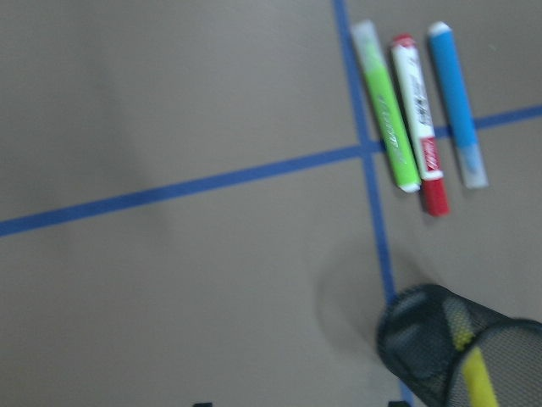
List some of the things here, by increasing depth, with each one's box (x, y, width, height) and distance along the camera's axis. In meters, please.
- yellow marker: [443, 298, 56, 109], 0.262 m
- red and white marker: [391, 34, 59, 182], 0.304 m
- green marker: [351, 20, 70, 172], 0.306 m
- blue marker: [429, 22, 60, 166], 0.312 m

